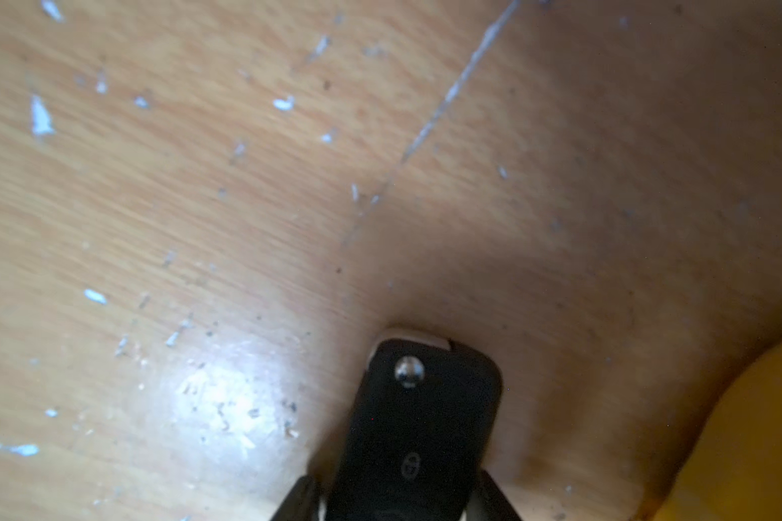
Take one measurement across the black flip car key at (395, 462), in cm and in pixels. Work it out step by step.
Actual size ≈ 3.3 cm
Edges: (344, 447), (473, 486)
Size in pixels = sqrt((473 - 344)^2 + (486 - 447)^2) = 135 px
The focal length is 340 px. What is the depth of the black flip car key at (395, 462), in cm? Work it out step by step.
Depth = focal length * actual size / size in pixels = 340 * 3.3 / 135 = 8.3 cm
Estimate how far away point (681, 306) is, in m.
0.088
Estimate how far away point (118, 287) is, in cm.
8.1
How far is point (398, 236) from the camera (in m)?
0.081
